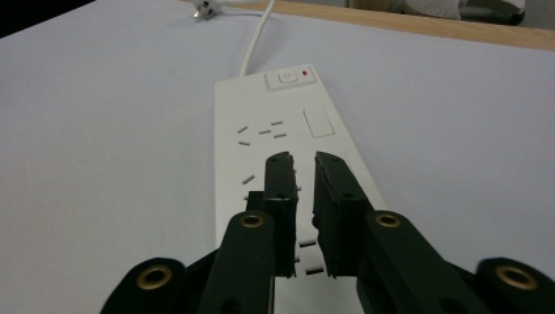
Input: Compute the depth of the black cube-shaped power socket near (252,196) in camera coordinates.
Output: I can't spot any black cube-shaped power socket.
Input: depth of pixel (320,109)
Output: Looks like 0.192 meters.
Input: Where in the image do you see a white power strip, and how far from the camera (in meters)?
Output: (288,138), 0.177 meters
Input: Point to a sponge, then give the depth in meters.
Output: I can't tell, because I don't see any sponge.
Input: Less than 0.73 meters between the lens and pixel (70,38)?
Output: yep
